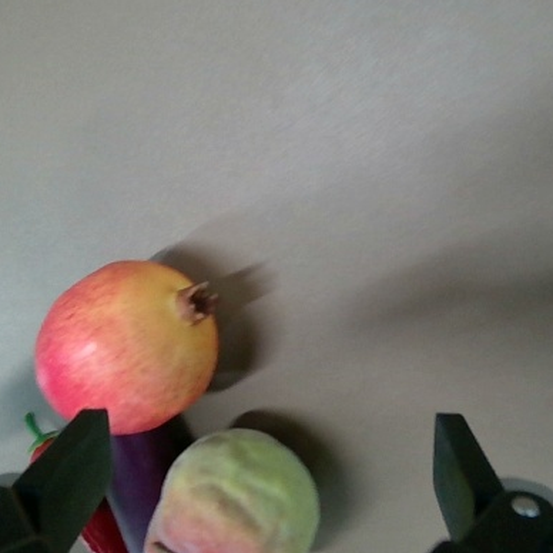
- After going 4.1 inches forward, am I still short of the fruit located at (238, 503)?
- no
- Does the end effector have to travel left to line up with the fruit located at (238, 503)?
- yes
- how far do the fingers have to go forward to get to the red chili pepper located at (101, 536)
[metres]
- 0.117 metres
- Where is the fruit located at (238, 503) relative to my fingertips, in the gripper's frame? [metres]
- left by 0.020 metres, down by 0.064 metres, forward by 0.059 metres
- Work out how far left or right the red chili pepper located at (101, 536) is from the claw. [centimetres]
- left by 10.1 centimetres
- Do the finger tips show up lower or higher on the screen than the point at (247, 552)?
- higher
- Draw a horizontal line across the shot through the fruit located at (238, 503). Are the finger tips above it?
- yes
